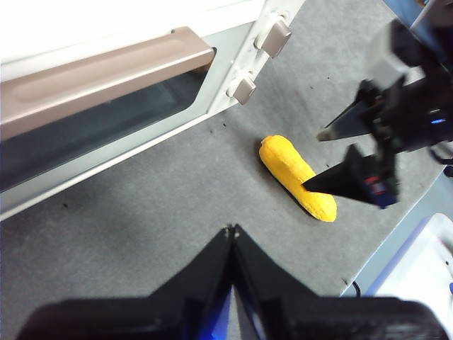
In image terms, the vertical direction the beige bar handle must move to reach the corn is down.
Best lateral move for the gripper to line up with the beige bar handle: left.
The sideways direction that takes the gripper toward the corn is right.
